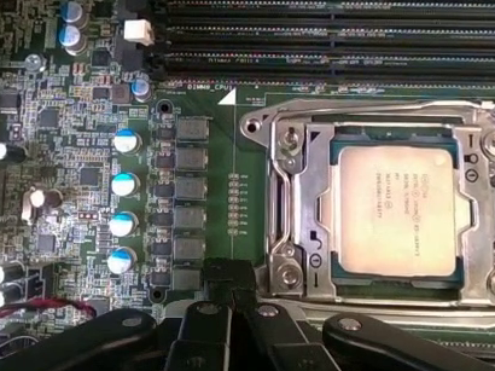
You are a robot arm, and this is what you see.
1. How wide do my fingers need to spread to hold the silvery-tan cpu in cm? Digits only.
3.9
